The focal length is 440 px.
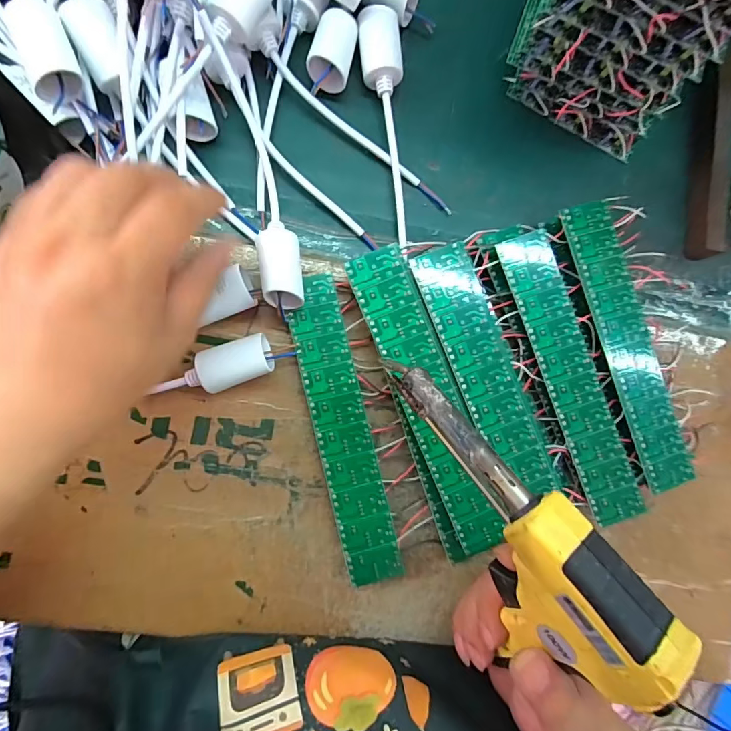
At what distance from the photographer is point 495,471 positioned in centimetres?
20.6

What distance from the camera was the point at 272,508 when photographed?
294 mm

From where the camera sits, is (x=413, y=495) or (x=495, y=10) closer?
(x=413, y=495)

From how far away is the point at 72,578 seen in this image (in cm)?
27.3

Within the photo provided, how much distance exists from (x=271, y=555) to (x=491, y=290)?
235mm

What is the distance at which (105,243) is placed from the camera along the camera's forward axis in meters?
0.173

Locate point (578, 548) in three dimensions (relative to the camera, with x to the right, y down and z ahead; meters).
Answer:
(0.090, 0.077, 0.185)

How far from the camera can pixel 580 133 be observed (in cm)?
34.5

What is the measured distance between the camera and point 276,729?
0.760ft

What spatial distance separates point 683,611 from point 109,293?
1.435 feet

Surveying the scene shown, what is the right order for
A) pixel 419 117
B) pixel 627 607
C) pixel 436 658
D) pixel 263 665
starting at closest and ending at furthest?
1. pixel 627 607
2. pixel 263 665
3. pixel 436 658
4. pixel 419 117

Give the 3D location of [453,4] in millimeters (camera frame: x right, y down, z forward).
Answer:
(68, -281, 341)

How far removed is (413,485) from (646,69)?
316 millimetres

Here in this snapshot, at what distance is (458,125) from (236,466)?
297 mm

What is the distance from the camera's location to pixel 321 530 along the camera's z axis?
0.296 meters

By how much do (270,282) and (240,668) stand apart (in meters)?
0.225

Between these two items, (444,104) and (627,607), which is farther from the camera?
(444,104)

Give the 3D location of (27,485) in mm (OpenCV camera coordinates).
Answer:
(-155, 55, 202)

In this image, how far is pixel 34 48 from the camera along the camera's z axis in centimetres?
24.8

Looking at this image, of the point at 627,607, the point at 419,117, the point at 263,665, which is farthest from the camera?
the point at 419,117

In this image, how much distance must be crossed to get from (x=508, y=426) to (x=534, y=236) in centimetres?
13.2

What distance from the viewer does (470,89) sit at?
337 millimetres
